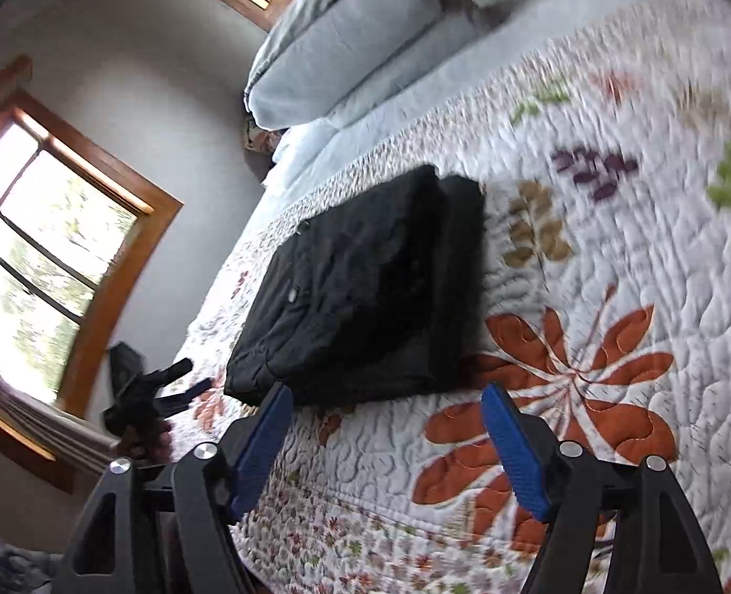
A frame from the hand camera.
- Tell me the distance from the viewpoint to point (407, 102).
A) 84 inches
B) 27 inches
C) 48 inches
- B)
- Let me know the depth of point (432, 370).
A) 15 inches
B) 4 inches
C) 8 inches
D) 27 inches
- C)
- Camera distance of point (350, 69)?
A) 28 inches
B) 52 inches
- A)
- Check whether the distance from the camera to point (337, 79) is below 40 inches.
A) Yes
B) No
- A)
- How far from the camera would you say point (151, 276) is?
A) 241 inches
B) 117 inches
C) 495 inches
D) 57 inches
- D)
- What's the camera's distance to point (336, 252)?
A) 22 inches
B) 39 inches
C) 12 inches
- C)
